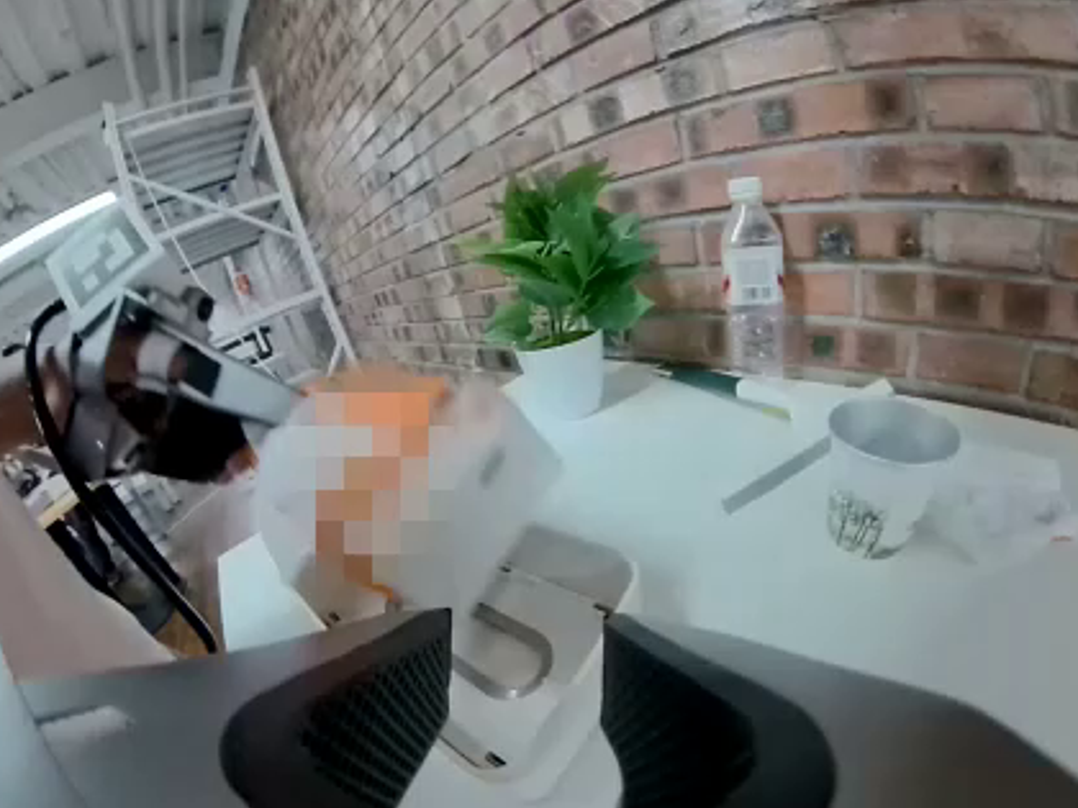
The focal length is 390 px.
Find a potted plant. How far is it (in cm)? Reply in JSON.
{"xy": [573, 257], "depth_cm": 34.7}
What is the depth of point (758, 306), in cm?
34.3
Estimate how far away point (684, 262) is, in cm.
43.8
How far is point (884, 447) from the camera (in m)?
0.196
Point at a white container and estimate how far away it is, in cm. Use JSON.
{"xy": [568, 378], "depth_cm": 42.3}
